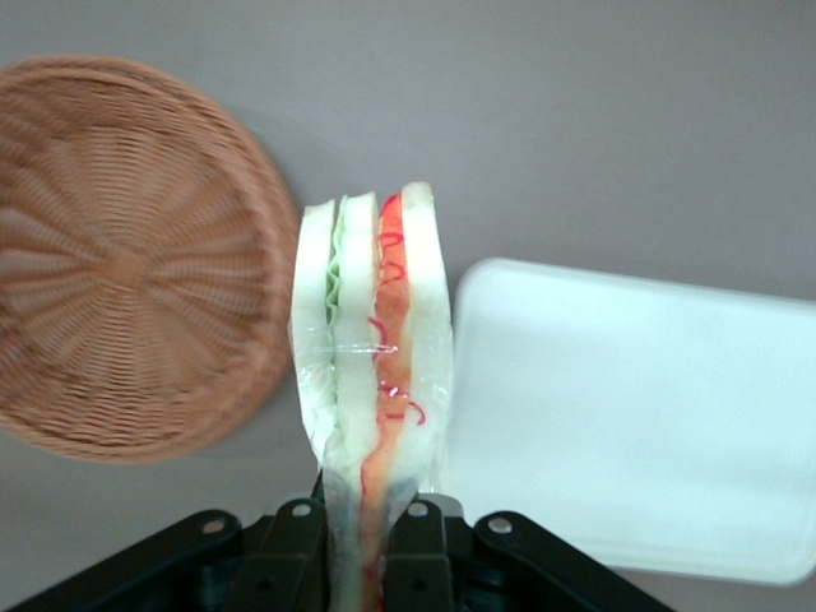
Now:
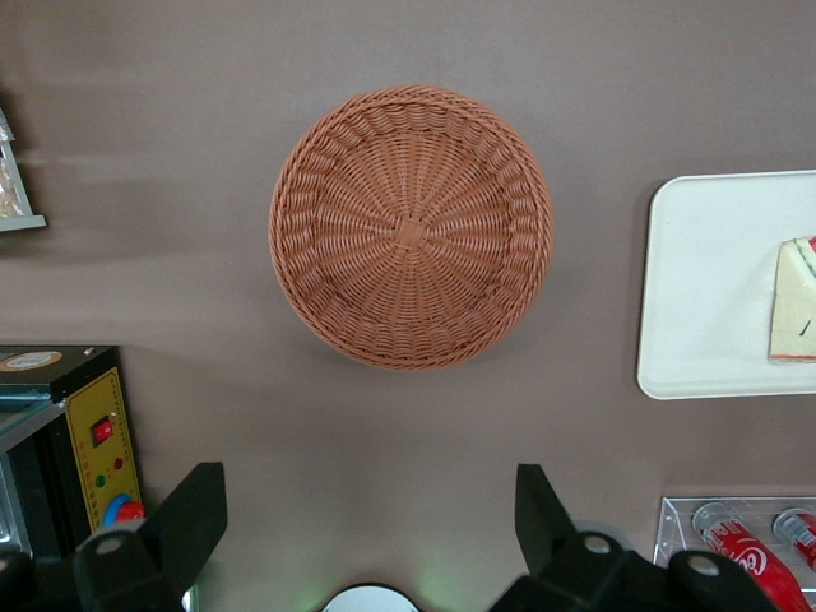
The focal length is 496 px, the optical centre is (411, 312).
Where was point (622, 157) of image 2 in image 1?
hidden
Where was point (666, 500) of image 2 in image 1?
out of view
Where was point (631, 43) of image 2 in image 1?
[455, 77]
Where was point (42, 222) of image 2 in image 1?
out of view
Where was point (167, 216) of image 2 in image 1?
out of view
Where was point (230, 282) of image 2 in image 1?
out of view
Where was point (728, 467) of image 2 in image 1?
out of view
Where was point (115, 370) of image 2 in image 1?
out of view
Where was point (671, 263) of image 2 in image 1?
[482, 368]
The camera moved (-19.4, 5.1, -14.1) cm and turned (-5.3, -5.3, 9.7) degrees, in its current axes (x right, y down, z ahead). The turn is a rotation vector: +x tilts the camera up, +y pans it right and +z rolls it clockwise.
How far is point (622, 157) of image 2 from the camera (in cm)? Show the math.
Match in image 1: hidden, so can't triangulate
Estimated depth ~ 53.8 cm
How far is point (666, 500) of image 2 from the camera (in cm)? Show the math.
Match in image 1: out of view, so can't triangulate
Estimated depth ~ 64.9 cm
